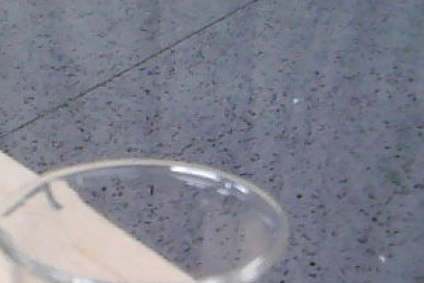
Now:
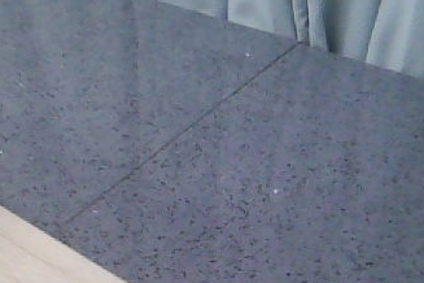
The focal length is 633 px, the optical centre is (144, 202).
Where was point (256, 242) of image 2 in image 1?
[259, 157]
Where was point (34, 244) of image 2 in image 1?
out of view
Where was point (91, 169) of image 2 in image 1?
[59, 75]
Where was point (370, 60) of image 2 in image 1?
out of view
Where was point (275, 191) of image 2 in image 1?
[294, 101]
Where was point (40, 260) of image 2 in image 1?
out of view
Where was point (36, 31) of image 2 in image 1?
out of view
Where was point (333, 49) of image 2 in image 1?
out of view
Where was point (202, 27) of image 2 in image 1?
out of view
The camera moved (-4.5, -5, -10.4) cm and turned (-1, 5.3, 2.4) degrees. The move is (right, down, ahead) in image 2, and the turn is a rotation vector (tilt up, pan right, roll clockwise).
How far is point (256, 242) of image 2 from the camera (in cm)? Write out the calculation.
Same point in image 1: (259, 157)
Lens distortion: small
Corrected for the turn = (259, 157) rotated by (1, -5.3, -2.4) degrees = (197, 143)
Disparity in y = 143 - 242 = -99 px
Pixels from centre = 143 - 202 = -59 px
Depth = (focal length * move down - pixels from centre * move ahead) / disparity = (633 * (-5) - (-59) * (-10.4)) / (-99) = (-3165 - 613.6) / (-99) = -3778.6 / (-99) = 38.2 cm
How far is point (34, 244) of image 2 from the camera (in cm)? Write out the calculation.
Same point in image 1: out of view, so can't triangulate
Depth by eye ~ 36.6 cm
